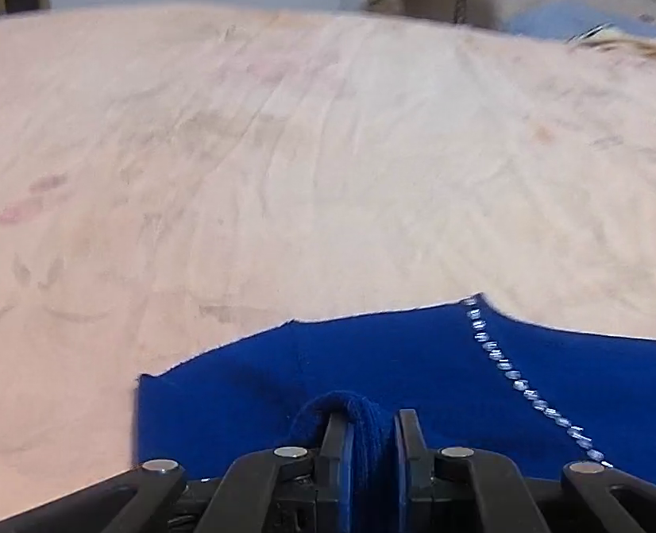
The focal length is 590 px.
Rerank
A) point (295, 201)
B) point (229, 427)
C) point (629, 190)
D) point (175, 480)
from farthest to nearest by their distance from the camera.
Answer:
1. point (629, 190)
2. point (295, 201)
3. point (229, 427)
4. point (175, 480)

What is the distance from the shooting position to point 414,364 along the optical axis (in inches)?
10.37

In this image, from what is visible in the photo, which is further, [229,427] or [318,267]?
[318,267]

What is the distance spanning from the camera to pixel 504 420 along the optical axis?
0.25m

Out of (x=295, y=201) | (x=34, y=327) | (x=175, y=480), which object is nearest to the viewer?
(x=175, y=480)

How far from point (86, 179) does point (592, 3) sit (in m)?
0.88

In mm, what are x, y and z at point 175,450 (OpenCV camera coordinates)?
(-61, 72, 222)

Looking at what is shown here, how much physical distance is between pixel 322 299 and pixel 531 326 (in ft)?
0.35

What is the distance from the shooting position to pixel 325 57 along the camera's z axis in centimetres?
50.3

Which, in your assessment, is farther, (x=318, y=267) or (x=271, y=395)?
(x=318, y=267)

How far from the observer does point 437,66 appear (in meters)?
0.51

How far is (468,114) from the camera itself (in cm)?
44.7

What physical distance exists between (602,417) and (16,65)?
54.1cm

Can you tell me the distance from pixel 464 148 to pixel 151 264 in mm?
233

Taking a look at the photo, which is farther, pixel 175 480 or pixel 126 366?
pixel 126 366

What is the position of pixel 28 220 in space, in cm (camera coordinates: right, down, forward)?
(-18.0, -2.8, 32.3)

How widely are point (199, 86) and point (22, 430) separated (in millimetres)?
308

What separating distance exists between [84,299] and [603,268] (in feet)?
0.96

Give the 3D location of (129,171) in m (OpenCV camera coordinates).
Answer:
(-0.128, -0.061, 0.364)

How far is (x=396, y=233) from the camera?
33.8 centimetres

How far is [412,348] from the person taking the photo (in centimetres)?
27.1

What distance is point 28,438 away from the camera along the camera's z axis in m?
0.22

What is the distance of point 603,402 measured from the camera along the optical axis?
0.838 ft
